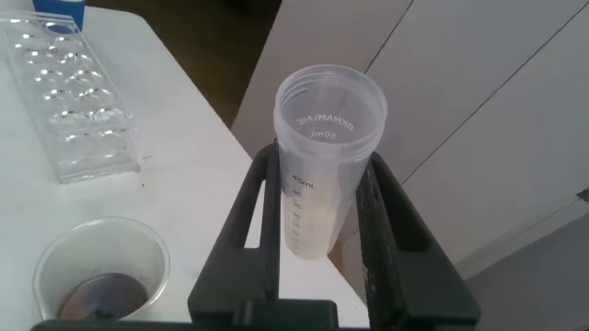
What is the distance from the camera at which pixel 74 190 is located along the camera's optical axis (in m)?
0.333

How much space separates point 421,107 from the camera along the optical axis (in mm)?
1033

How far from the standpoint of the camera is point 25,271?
26.5 cm

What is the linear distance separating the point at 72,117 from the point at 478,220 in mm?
881

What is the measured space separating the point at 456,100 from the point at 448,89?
45 mm

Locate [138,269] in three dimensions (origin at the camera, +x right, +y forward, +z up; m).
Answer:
(-0.142, 0.274, -0.093)

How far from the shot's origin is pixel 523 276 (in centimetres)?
84.3

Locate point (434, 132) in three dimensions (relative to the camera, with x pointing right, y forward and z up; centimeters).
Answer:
(48.9, 102.0, 12.4)

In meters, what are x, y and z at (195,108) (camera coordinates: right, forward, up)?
(-0.167, 0.515, 0.104)

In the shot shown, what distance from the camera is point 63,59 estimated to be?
36.9 cm

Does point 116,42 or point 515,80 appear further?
point 515,80

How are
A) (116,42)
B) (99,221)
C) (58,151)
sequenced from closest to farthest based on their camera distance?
(99,221) → (58,151) → (116,42)

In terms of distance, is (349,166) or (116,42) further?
(116,42)

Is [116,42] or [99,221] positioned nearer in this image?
[99,221]

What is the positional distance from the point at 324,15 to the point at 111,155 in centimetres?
94.6

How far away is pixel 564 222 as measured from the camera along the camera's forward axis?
632 millimetres

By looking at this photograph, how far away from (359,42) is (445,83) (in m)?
0.339

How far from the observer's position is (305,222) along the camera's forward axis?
5.12 inches

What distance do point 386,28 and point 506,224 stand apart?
2.415 ft

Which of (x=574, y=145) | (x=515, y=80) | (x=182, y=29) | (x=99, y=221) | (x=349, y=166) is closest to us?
(x=349, y=166)

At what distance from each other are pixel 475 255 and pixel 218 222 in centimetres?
69.4

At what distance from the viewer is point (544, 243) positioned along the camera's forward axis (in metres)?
0.802

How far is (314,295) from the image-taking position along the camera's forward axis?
0.370 m
